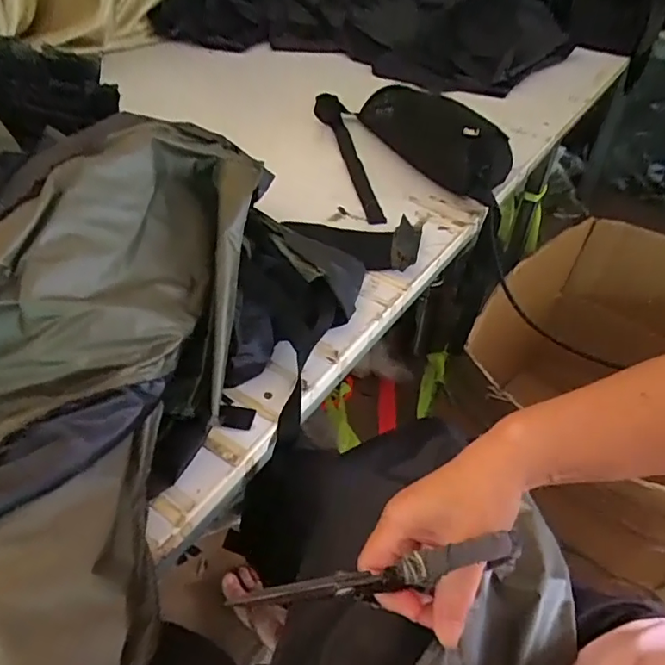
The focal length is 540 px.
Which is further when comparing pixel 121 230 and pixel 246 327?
pixel 246 327

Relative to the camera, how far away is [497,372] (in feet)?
4.285

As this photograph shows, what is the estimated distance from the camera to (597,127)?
1424 mm

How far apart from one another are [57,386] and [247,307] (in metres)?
0.177

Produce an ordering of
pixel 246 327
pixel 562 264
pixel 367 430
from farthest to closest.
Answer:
pixel 367 430
pixel 562 264
pixel 246 327

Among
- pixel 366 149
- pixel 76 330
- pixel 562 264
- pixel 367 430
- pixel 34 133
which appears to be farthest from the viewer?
pixel 367 430

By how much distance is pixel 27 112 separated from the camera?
0.579 meters

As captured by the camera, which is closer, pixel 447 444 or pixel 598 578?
pixel 447 444

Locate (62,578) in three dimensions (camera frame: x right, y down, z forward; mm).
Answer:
(-151, 137, 299)

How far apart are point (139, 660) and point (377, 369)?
89.7cm

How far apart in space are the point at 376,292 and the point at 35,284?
1.119 ft

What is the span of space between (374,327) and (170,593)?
0.611 meters

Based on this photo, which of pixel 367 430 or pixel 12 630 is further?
pixel 367 430

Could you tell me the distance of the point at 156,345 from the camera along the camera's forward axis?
40.1 centimetres

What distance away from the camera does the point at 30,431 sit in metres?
0.335

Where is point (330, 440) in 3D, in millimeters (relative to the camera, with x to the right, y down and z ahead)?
(-4, 203, 1009)

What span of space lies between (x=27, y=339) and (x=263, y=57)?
85.1 centimetres

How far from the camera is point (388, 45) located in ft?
3.305

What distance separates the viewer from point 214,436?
1.498ft

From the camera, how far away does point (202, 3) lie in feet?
3.734

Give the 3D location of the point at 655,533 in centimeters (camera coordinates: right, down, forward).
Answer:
(45.5, 28.3, 75.5)

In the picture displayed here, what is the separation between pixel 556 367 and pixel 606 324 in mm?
182

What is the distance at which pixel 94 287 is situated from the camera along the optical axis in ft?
1.302
